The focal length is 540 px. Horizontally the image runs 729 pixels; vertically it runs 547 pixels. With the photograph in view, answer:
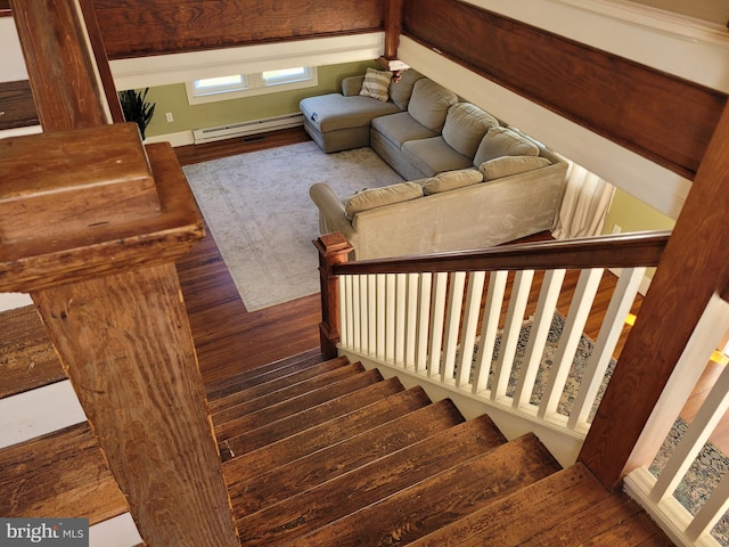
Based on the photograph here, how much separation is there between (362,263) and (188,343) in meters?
1.97

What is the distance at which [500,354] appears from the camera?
1856 mm

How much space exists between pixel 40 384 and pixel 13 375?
0.07m

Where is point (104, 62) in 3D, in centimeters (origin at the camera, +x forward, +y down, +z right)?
(234, -92, -113)

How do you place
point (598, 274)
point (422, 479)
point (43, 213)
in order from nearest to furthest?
point (43, 213) → point (598, 274) → point (422, 479)

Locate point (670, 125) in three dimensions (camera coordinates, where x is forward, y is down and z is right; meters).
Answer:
(1.51, -0.41, 0.86)

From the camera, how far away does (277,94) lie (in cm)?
719

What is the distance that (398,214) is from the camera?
4254 millimetres

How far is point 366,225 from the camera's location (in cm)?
416

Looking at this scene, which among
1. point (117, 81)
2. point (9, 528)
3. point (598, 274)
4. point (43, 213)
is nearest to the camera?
point (43, 213)

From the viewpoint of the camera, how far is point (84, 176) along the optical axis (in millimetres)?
454

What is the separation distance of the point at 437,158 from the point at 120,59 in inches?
137

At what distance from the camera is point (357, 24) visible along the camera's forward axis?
3.00 meters

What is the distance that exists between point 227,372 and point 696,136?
10.7ft

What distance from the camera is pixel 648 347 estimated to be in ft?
4.42

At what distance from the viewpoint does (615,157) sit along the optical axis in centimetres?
173

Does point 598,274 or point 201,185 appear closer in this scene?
point 598,274

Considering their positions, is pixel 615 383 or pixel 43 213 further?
pixel 615 383

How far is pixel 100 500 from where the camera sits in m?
0.92

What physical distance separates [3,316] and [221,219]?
176 inches

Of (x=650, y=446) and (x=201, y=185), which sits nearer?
(x=650, y=446)

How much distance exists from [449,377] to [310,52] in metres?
1.92

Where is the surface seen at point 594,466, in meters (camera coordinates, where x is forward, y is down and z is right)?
(1.59, 0.57, 0.67)
